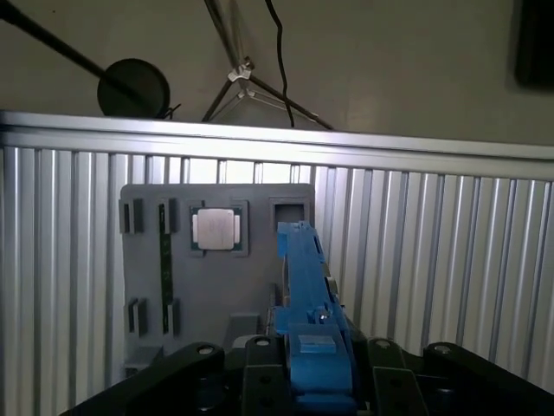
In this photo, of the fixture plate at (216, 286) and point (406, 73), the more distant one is point (406, 73).
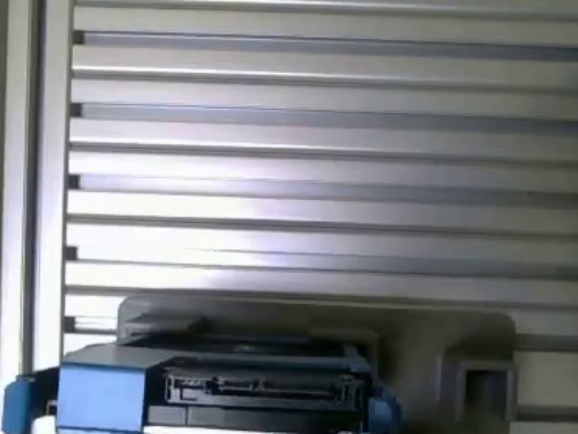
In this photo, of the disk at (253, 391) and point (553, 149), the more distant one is point (553, 149).
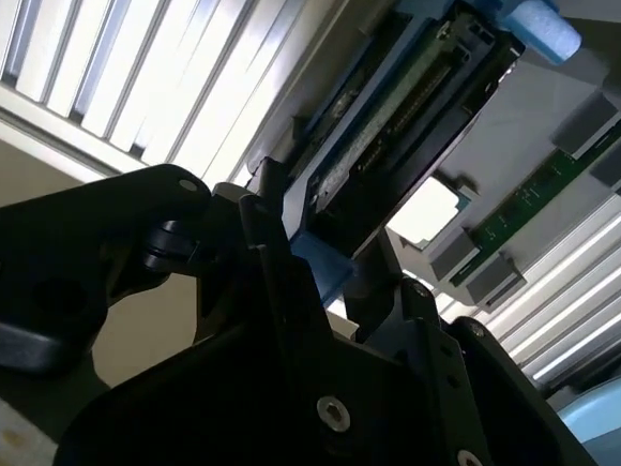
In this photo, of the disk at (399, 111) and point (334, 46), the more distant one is point (334, 46).
